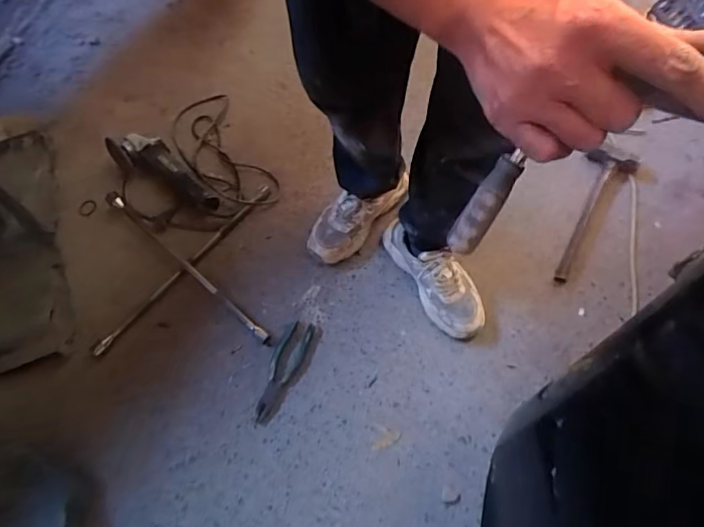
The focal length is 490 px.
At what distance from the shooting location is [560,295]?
100.4cm

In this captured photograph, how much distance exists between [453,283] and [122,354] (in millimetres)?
678

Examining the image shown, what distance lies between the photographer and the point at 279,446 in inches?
36.23

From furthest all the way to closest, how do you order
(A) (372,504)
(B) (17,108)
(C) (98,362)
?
(B) (17,108) > (C) (98,362) > (A) (372,504)

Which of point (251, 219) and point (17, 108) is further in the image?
point (17, 108)

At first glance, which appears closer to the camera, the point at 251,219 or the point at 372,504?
the point at 372,504

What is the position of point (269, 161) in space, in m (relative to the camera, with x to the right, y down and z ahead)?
(-0.199, -0.247, 1.179)

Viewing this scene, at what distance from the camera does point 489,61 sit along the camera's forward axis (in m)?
0.275

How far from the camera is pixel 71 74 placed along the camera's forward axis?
1.340m

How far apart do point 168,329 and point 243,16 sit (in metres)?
0.907

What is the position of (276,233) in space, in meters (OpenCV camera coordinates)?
(-0.170, -0.066, 1.094)

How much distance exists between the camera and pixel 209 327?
1.015 meters

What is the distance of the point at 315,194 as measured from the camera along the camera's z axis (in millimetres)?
1131

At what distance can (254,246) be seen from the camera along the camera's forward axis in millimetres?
1082

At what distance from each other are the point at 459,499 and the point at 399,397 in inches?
7.96

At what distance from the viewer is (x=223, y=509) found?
0.880 m

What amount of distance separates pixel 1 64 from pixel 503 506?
1.580 meters

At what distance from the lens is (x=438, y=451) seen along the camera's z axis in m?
0.899

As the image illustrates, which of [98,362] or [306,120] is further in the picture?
[306,120]

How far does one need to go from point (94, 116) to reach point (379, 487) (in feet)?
3.804

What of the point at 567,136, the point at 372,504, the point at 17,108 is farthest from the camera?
the point at 17,108

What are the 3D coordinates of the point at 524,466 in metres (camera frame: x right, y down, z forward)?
(0.177, 0.209, 0.502)

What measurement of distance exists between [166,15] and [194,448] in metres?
1.171
